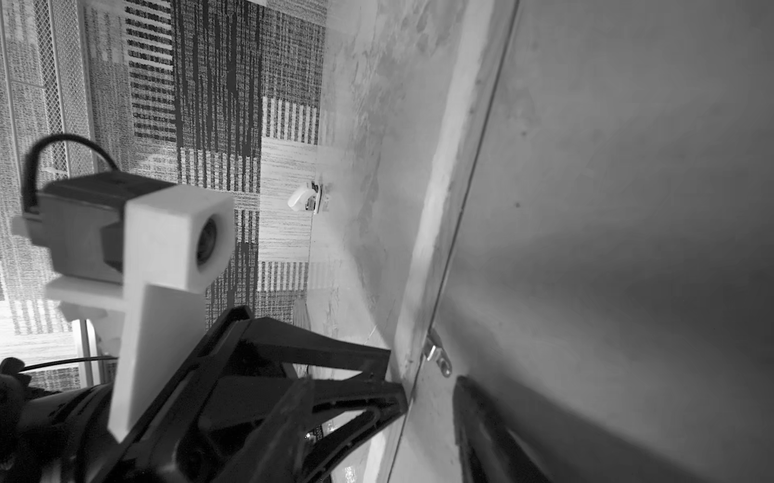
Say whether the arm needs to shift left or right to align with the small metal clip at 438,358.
right
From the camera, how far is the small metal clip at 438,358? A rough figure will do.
about 5 inches
